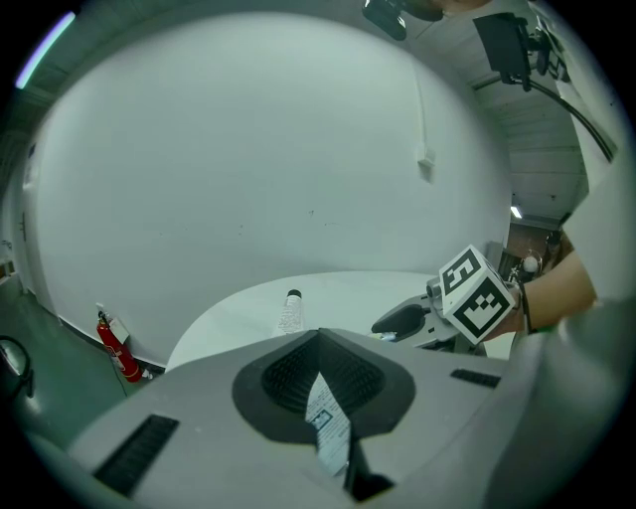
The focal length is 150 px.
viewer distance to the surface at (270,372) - 5.6 cm
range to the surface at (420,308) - 19.3 cm
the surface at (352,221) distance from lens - 57.3 cm
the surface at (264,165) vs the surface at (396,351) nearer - The surface at (396,351)
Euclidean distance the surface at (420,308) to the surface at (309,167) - 52.8 cm
